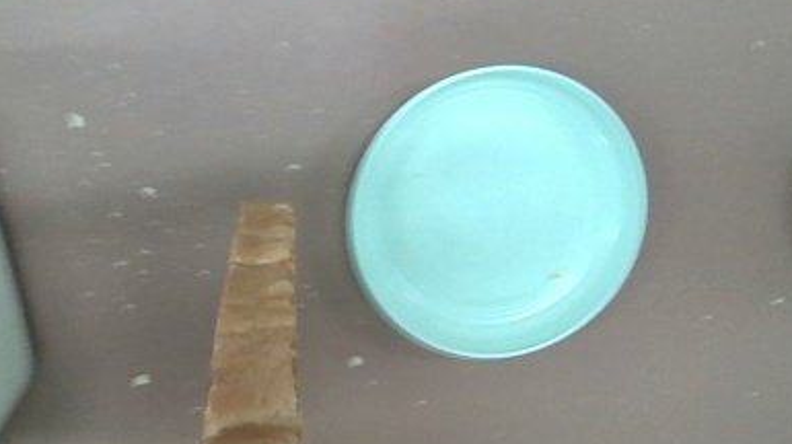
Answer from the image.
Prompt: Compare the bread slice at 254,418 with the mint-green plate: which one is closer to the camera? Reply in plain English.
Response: In the depth comparison of the bread slice at 254,418 and the mint-green plate, the closer one is the bread slice.

